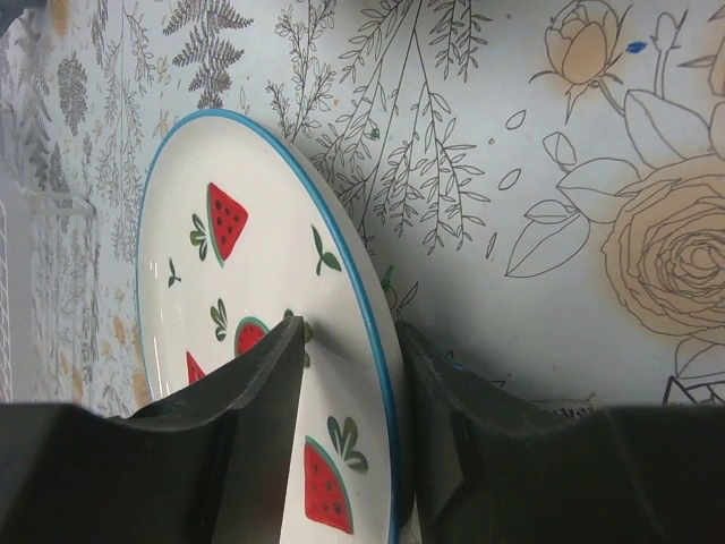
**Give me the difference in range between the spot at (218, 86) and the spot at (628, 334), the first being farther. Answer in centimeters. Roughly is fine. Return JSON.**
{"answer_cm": 10}

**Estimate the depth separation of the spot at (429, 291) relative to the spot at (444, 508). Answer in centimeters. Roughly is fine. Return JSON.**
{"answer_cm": 6}

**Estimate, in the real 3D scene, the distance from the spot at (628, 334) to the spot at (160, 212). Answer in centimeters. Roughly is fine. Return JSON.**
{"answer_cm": 21}

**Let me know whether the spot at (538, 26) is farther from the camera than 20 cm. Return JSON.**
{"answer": false}

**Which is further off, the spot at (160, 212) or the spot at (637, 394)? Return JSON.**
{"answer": "spot at (160, 212)"}

